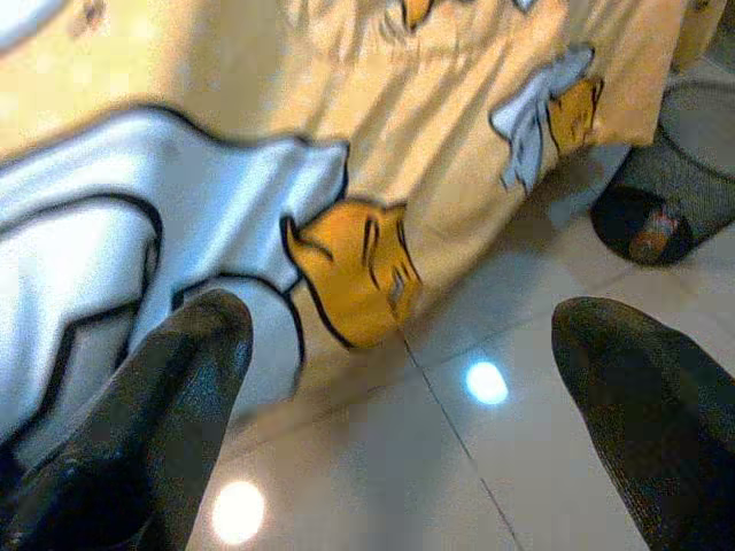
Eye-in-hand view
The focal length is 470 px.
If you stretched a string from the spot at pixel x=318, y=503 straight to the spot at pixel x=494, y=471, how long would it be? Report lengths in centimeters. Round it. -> 25 cm
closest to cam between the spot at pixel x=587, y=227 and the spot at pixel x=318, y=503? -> the spot at pixel x=318, y=503
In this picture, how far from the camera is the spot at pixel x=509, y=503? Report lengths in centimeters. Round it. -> 63 cm
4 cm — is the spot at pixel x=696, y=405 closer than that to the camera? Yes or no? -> no
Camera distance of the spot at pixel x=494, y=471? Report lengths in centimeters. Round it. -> 65 cm
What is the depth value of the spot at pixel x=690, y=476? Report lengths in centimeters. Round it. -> 6 cm
